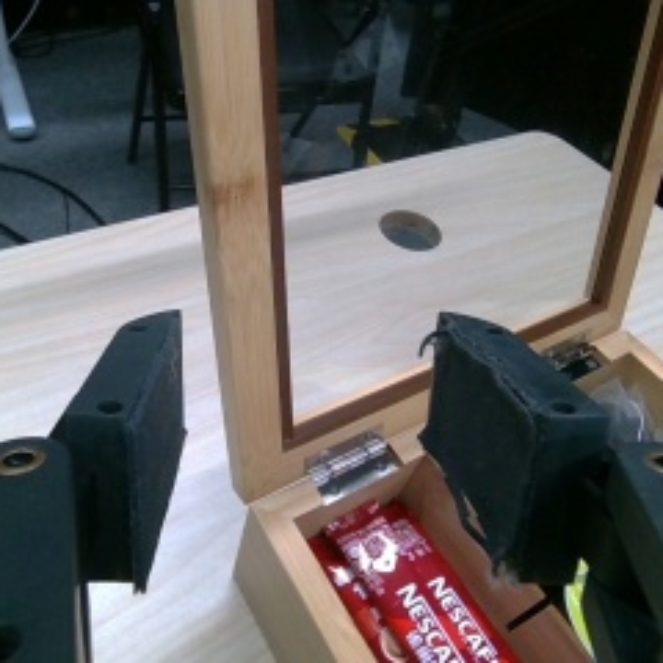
Question: How far is it from the lid at 509,200 over to the hinge at 354,462 (mm)? Reply in plain English.
Answer: Roughly 128 millimetres.

Question: How far should the jaws open to grab the hinge at 354,462 (mm)? Reply in plain English.
Answer: Just about 19 millimetres.

